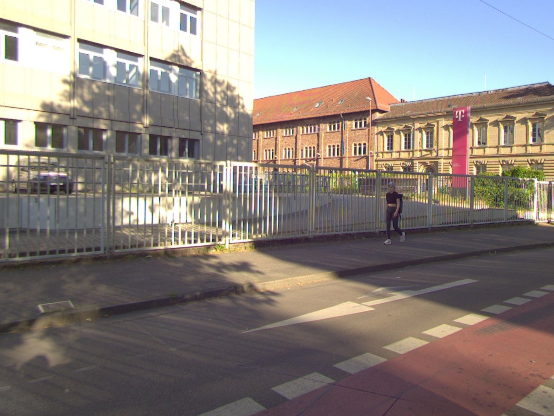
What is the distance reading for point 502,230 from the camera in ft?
46.6

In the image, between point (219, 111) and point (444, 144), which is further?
point (444, 144)

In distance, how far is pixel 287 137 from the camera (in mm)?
65037

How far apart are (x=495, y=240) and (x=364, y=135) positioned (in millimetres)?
44467

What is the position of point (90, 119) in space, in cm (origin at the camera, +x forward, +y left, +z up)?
(2672, 1181, 542)

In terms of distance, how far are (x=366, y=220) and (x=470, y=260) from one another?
378 cm

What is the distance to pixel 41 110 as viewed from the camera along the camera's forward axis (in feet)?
81.3

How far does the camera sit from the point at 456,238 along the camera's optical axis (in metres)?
12.1

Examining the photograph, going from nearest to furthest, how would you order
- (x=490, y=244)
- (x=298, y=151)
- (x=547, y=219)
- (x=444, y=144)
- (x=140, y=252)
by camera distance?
1. (x=140, y=252)
2. (x=490, y=244)
3. (x=547, y=219)
4. (x=444, y=144)
5. (x=298, y=151)

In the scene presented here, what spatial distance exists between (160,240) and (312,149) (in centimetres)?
5362

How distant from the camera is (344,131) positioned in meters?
57.1

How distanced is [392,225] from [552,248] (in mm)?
4863

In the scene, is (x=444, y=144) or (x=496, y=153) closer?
(x=496, y=153)

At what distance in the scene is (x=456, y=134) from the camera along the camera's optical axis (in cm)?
2588

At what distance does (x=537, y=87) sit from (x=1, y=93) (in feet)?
157

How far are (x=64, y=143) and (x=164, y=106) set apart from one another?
7186 mm

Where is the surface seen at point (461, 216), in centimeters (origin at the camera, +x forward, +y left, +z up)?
(1471, -676, -30)

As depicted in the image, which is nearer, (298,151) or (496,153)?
(496,153)

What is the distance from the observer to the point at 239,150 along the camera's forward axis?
1379 inches

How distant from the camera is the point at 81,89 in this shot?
86.5 feet

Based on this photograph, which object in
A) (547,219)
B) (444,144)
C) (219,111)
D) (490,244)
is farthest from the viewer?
(444,144)

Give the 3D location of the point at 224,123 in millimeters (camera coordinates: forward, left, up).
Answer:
(33859, 4287, 6691)

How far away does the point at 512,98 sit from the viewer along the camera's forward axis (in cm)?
4147
